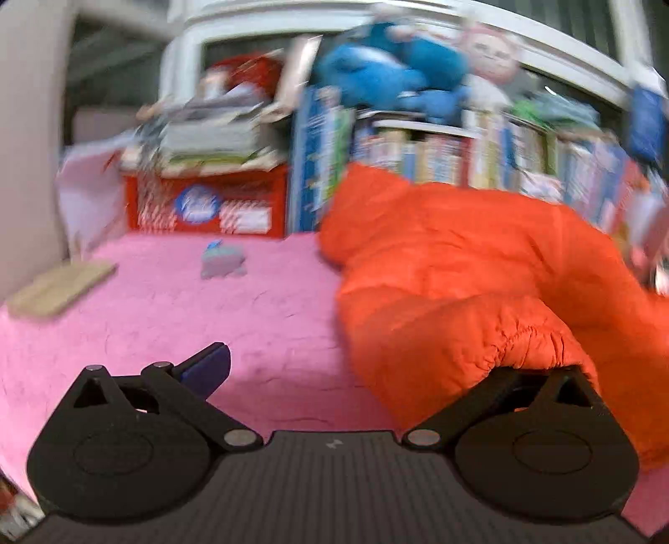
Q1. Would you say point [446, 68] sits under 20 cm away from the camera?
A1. No

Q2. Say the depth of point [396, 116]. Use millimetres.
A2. Around 536 mm

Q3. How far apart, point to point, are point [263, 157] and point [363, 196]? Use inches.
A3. Around 7.2 in

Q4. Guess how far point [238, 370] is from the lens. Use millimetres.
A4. Around 242 mm

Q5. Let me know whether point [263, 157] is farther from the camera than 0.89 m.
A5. No

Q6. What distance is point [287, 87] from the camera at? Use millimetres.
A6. Around 484 mm

